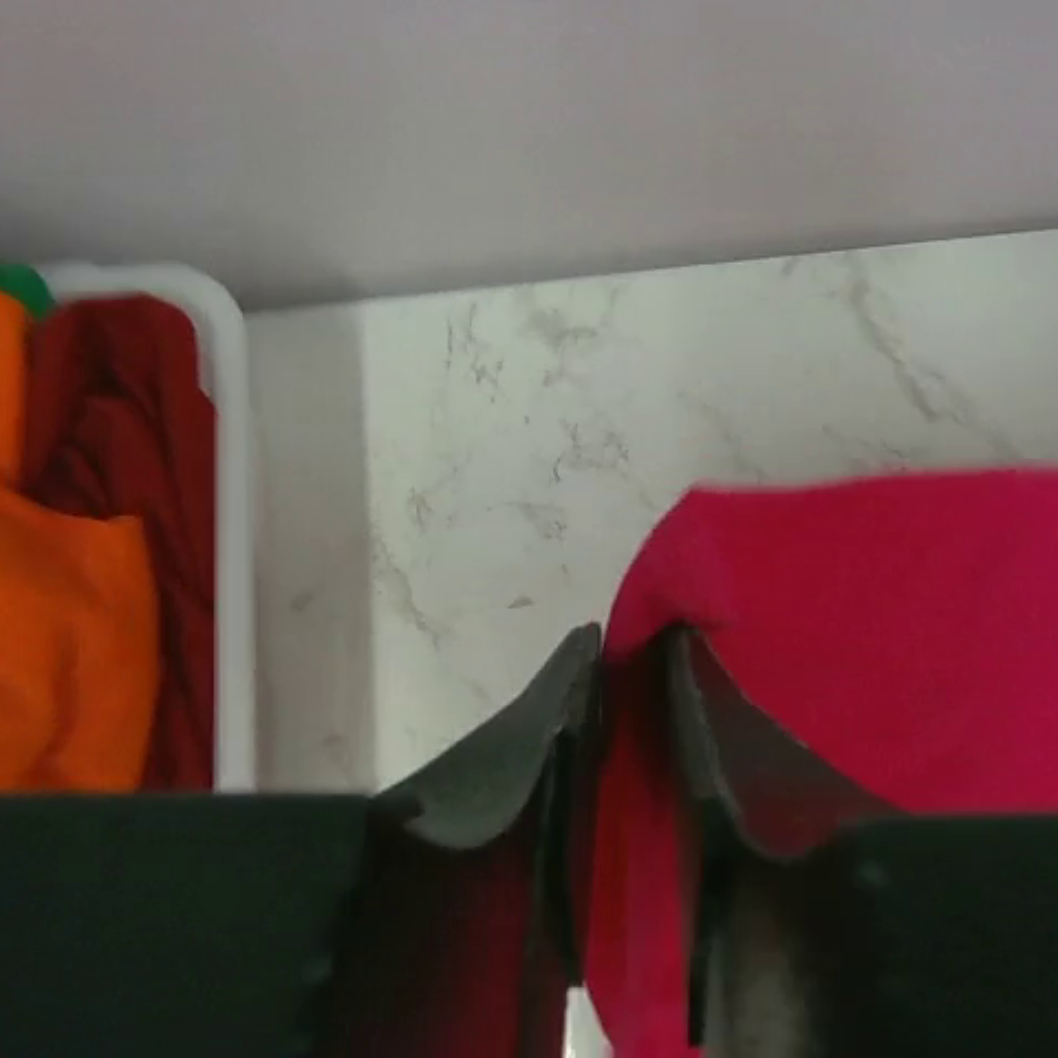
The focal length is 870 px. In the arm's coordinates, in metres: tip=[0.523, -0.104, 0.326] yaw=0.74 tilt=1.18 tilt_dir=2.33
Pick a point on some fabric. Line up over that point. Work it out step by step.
Fabric: at (122, 424)
Going straight down, the gripper lands at: (673, 744)
Offset right in the image ≈ -0.211 m
Offset up in the image ≈ 0.116 m
Image right, in the arm's axes = (cos(yaw), sin(yaw)) = (cos(0.74), sin(0.74)) = (0.738, 0.674)
Image up, in the arm's axes = (-sin(yaw), cos(yaw)) = (-0.674, 0.738)
Move = offset right × image right + offset up × image up = -0.211 × (0.738, 0.674) + 0.116 × (-0.674, 0.738) = (-0.234, -0.057) m
Goal = tip + move = (0.523, -0.104) + (-0.234, -0.057) = (0.289, -0.161) m
Distance to move = √((-0.234)² + (-0.057)²) = 0.241 m
Lined up before the move (within 0.02 m)? 0.241 ≥ 0.02, so no
